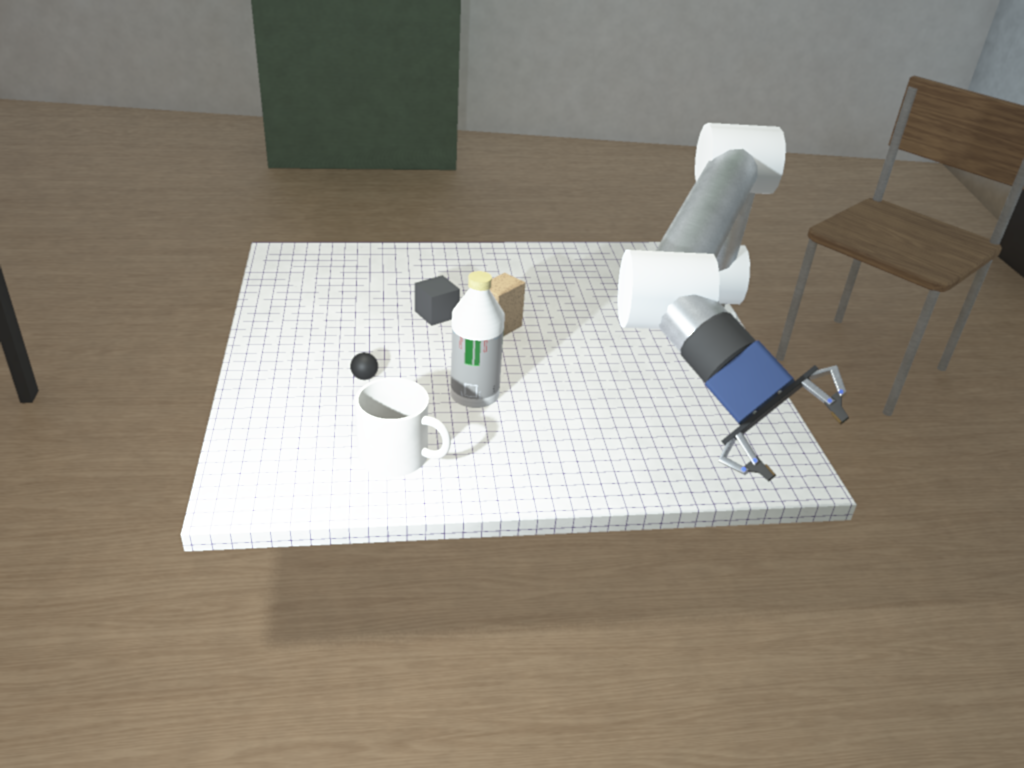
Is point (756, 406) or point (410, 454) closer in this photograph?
point (756, 406)

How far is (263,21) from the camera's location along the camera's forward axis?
3557mm

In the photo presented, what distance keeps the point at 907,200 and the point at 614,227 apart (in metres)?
1.475

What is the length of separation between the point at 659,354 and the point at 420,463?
448 millimetres

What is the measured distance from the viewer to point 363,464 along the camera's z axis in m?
1.104

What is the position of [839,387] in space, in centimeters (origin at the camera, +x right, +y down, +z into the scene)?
(34.7, 0.4, 93.9)

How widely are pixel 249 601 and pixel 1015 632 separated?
5.694 ft

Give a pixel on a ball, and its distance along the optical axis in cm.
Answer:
(364, 366), 123.2 cm

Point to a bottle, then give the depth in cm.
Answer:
[477, 345], 116.2 cm

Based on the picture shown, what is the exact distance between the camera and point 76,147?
3.970 metres

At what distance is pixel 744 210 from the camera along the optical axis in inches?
49.38

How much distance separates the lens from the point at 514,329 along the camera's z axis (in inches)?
54.66

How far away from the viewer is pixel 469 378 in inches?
46.98

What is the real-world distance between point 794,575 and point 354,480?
1399 millimetres

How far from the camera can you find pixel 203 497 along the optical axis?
1046 mm

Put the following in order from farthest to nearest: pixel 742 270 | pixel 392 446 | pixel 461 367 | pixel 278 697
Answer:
1. pixel 278 697
2. pixel 742 270
3. pixel 461 367
4. pixel 392 446

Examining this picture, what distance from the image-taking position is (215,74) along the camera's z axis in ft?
14.173

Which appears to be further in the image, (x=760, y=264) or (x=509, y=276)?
(x=760, y=264)

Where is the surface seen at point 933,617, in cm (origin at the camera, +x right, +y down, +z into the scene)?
(97.4, 53.9, 204.7)
